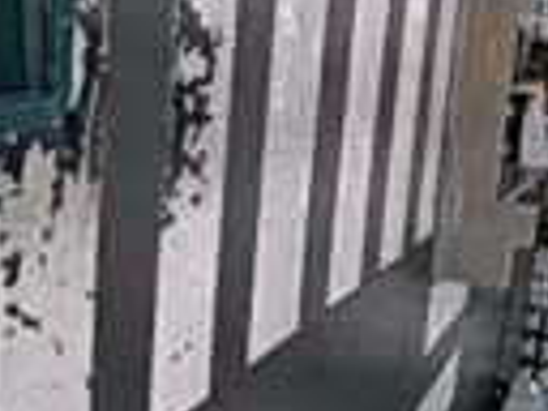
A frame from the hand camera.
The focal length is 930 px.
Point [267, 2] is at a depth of 308.1 centimetres.
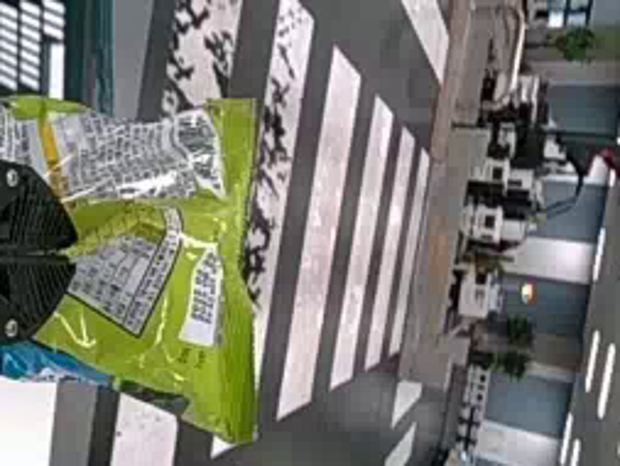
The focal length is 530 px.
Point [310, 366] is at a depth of 354.4 centimetres.
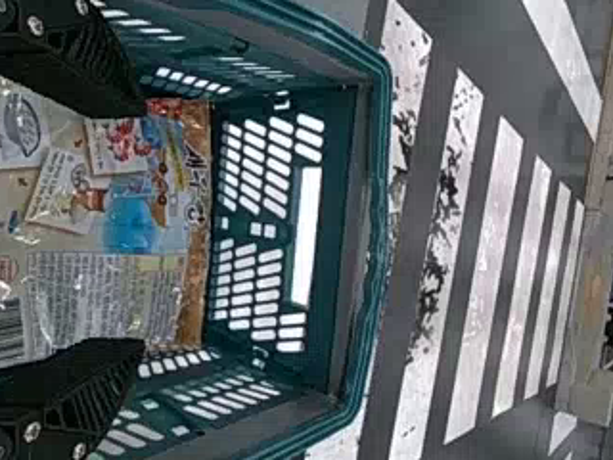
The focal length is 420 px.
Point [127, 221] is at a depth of 24.2 centimetres.
